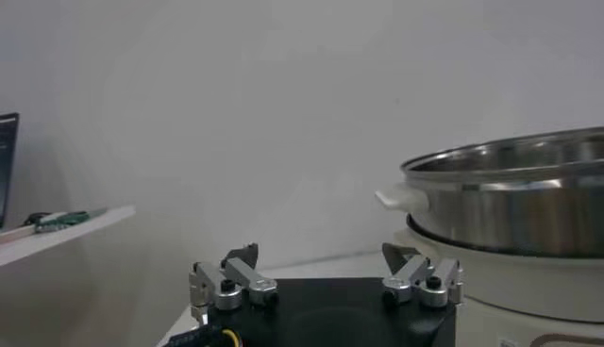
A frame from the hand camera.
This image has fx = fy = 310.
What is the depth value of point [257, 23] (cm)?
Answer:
65.0 cm
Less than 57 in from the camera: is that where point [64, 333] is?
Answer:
yes
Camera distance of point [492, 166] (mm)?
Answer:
475 mm
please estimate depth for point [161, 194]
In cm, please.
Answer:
71.2 cm
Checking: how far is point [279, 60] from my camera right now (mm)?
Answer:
659 mm
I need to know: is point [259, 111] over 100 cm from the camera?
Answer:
no
